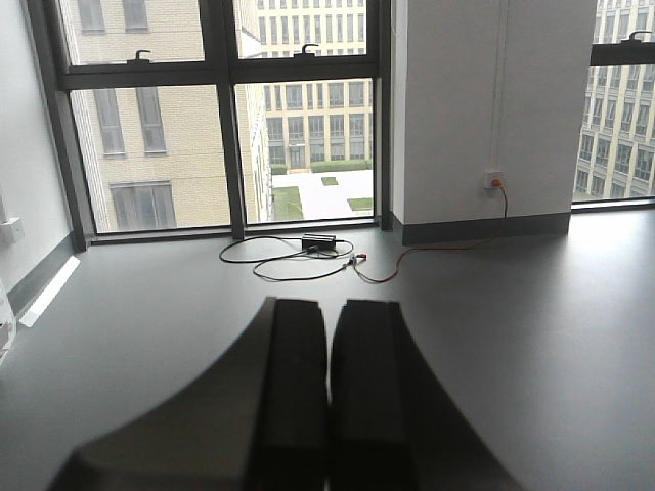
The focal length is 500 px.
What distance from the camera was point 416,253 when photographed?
97.47 inches

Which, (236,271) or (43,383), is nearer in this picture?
(43,383)

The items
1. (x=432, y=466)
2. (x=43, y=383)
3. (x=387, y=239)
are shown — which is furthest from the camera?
(x=387, y=239)

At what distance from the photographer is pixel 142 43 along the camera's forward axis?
8.794 feet

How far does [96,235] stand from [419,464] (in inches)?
118.85

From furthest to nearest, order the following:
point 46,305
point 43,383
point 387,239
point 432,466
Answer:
point 387,239 > point 46,305 > point 43,383 > point 432,466

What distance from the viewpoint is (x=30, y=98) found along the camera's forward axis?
2218 millimetres

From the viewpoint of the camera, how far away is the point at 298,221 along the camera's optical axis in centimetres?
295.5

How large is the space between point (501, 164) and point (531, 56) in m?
0.549

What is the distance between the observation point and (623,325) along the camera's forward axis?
5.853 feet

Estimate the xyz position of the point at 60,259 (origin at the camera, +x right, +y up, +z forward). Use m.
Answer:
(-1.223, -0.166, 2.443)

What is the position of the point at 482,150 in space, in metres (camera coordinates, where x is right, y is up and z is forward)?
(0.875, 0.389, 2.681)

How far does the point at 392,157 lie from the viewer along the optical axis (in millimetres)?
2805

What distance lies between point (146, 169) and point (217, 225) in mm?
502

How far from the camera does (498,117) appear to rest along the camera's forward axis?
8.642 feet

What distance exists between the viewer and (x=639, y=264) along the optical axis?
2258 mm

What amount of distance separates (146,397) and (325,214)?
170.5 centimetres

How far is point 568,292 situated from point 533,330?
0.382 meters

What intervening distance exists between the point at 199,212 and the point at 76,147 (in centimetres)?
71.9

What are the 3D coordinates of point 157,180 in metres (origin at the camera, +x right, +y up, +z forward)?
(-0.902, 0.250, 2.877)

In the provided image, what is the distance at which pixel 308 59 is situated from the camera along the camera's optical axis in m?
2.739

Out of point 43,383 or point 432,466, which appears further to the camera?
point 43,383
